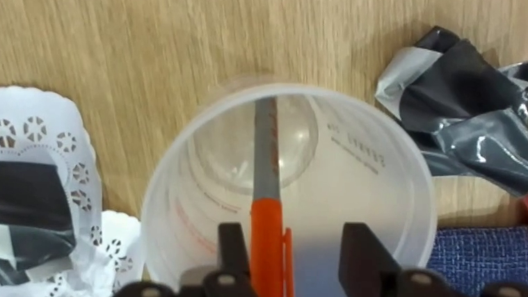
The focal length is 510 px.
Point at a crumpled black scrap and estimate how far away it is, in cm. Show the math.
Position in the image: (465, 94)
Edges: (455, 176), (495, 67)
Size in the image = sqrt((495 - 455)^2 + (176 - 67)^2) = 116 px
True size: about 5.5 cm
Depth = focal length * true size / size in the image = 510 * 5.5 / 116 = 24.2 cm
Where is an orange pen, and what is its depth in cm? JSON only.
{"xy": [266, 241], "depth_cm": 17.9}
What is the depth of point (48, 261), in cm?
24.2
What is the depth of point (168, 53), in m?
0.241
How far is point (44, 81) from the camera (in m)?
0.247
